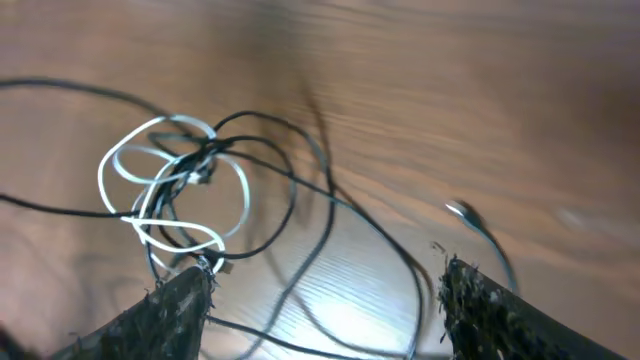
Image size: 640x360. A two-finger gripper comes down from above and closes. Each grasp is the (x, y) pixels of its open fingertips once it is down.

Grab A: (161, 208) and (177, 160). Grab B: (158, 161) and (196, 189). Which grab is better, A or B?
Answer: B

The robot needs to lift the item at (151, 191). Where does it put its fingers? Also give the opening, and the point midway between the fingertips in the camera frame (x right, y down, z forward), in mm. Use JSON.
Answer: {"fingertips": [[159, 166], [179, 203]], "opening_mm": 61, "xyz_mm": [-179, 7, 391]}

